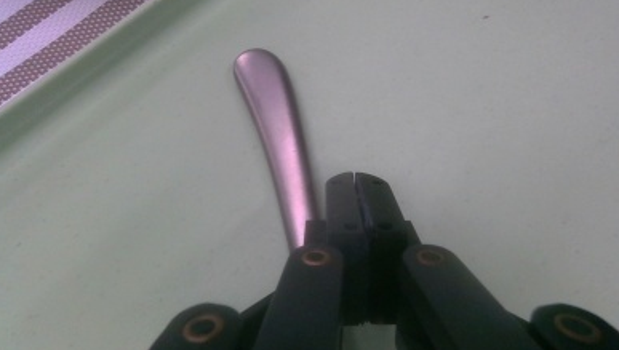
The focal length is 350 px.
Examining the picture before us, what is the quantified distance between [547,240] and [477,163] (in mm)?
33

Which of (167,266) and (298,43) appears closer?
(167,266)

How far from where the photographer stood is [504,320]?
5.1cm

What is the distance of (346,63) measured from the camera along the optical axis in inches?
5.22

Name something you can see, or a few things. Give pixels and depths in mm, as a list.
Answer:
- metal utensil handle (275, 136): 123 mm

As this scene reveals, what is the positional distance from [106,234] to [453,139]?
0.122 m

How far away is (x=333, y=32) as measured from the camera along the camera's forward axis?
0.137 meters

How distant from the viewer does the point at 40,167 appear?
0.121 metres

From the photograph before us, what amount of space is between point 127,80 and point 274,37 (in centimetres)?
5.7

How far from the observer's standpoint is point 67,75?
4.80 inches

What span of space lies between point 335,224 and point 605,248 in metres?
0.099

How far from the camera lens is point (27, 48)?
0.142 meters

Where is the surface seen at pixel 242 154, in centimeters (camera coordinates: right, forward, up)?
(-2.3, 12.2, 0.7)

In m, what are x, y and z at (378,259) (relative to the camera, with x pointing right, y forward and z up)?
(0.015, 0.074, -0.018)

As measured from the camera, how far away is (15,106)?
0.117 m

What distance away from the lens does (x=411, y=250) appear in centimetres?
7.1

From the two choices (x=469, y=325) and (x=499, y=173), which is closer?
(x=469, y=325)

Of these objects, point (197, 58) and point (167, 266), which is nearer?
point (167, 266)
